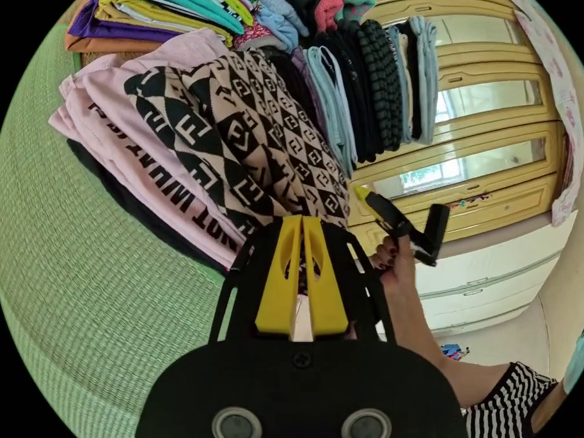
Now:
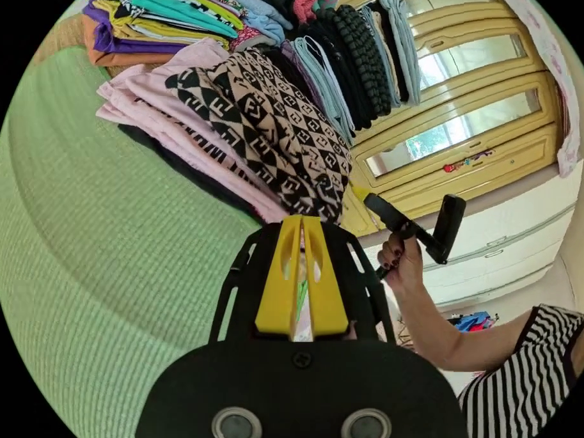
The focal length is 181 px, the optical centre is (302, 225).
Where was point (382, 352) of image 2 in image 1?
on the gripper
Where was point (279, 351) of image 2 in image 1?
on the gripper
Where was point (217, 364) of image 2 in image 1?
on the gripper
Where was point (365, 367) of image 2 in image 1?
on the gripper
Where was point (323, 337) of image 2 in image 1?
on the gripper
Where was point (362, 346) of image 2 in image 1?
on the gripper
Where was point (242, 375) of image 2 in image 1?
on the gripper
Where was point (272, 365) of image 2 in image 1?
on the gripper
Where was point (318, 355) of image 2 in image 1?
on the gripper
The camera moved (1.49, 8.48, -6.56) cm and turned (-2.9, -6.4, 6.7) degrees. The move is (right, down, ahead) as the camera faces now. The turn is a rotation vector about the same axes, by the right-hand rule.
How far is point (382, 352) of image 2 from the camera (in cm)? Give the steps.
Match in image 1: it moves with the camera, so can't triangulate
Estimated depth ≈ 4.7 cm
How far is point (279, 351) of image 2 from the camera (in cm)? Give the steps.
Match in image 1: it moves with the camera, so can't triangulate
Estimated depth ≈ 4.9 cm
